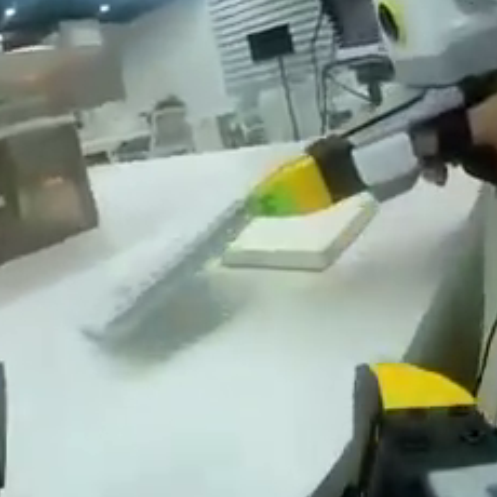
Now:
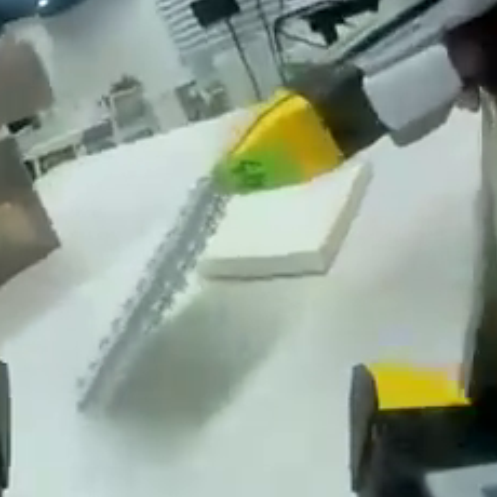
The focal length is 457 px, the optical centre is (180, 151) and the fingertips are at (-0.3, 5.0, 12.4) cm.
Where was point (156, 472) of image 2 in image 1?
[155, 403]
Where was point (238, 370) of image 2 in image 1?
[238, 331]
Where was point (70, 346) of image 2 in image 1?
[91, 306]
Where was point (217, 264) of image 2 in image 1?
[234, 256]
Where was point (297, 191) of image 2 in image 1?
[299, 219]
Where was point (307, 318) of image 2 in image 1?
[300, 302]
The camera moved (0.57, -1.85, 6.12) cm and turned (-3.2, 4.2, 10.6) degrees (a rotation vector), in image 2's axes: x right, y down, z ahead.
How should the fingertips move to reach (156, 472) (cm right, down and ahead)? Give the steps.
In image 1: (155, 403)
Lens distortion: too large to triangulate
Depth ≈ 14.1 cm
Right of the camera ≈ -0.9 cm
Down from the camera ≈ 12.1 cm
Offset = (right, down, depth) - fingertips = (-0.9, 12.1, 14.1) - (-0.3, 5.0, 12.4) = (-0.6, 7.1, 1.7) cm
Between the fingers? no
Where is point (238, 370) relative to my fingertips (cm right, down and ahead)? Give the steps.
In image 1: (238, 331)
Lens distortion: too large to triangulate
Depth ≈ 18.4 cm
Right of the camera ≈ 2.6 cm
Down from the camera ≈ 9.7 cm
Offset = (right, down, depth) - fingertips = (2.6, 9.7, 18.4) - (-0.3, 5.0, 12.4) = (2.9, 4.7, 6.0) cm
Between the fingers? no
